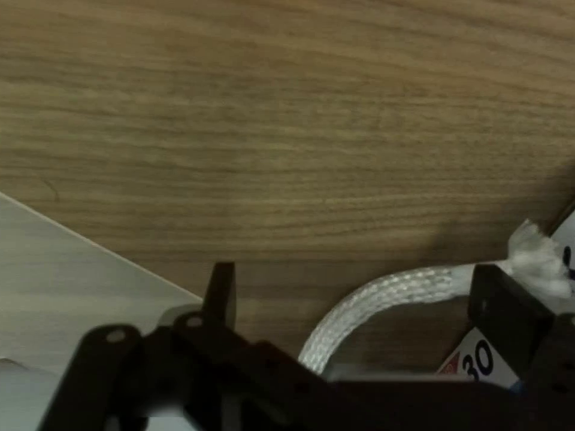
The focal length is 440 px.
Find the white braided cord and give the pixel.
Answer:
(395, 289)

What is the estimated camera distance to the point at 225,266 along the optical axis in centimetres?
14.9

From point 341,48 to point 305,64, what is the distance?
0.011m

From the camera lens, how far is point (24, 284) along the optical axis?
0.177 metres

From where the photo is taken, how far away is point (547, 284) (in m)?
0.166

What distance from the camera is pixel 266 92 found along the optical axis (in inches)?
5.34

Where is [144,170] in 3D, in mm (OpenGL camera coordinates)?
(-49, 15, -148)

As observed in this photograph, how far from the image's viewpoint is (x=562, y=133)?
0.159 meters

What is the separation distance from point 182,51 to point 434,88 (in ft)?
0.258

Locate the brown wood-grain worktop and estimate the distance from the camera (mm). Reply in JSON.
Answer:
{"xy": [269, 150], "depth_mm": 149}

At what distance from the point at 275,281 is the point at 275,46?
0.333 feet

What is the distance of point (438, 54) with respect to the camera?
13.5 centimetres

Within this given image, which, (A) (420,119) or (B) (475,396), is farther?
(A) (420,119)

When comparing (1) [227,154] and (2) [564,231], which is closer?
(1) [227,154]

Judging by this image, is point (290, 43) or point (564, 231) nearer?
point (290, 43)

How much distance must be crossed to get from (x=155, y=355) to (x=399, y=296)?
0.392 feet

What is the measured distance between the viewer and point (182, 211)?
16.1cm

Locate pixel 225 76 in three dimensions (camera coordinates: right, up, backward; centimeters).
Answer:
(-1.9, 4.2, -13.1)

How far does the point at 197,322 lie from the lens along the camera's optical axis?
0.114m
